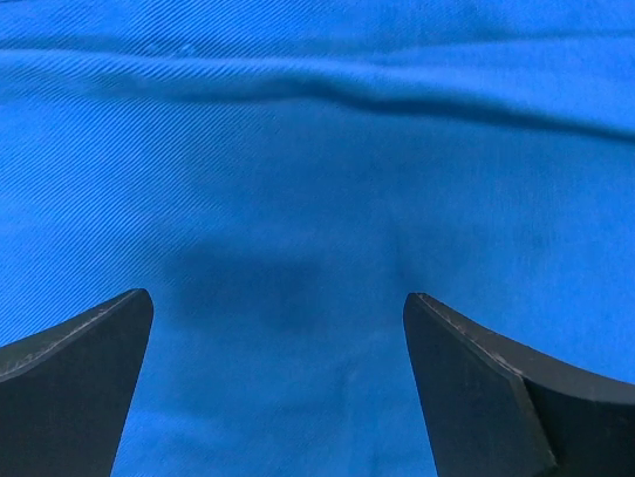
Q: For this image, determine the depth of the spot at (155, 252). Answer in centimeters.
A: That's 16.3 cm.
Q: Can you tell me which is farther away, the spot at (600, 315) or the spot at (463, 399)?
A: The spot at (600, 315) is deeper.
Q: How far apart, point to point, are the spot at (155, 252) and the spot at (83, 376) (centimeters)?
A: 6.8 cm or so.
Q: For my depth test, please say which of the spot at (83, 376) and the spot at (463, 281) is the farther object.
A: The spot at (463, 281).
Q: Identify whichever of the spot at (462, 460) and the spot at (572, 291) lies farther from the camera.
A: The spot at (572, 291) is farther.
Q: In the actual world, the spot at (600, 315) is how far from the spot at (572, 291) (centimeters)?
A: approx 1.9 cm
